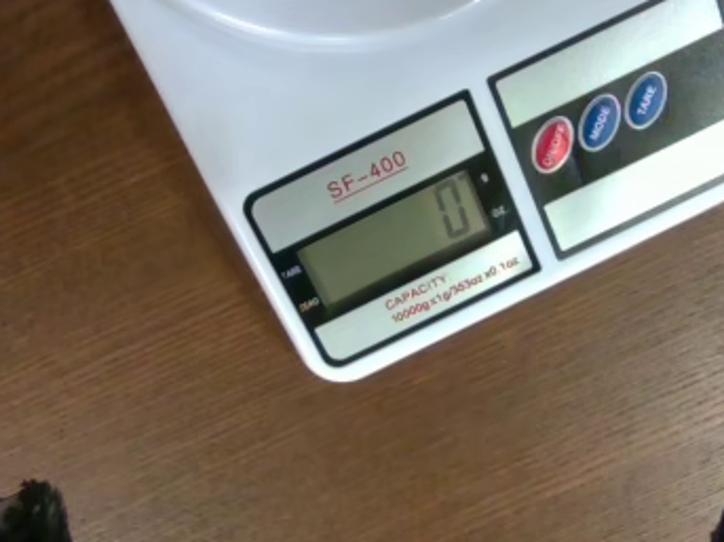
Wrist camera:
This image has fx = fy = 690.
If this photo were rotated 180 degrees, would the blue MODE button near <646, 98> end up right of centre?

No.

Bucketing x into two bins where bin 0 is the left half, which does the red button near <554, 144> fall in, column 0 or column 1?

Column 1.

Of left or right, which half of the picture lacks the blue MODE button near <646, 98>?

Left.

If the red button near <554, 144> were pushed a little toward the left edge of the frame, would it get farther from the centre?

No.

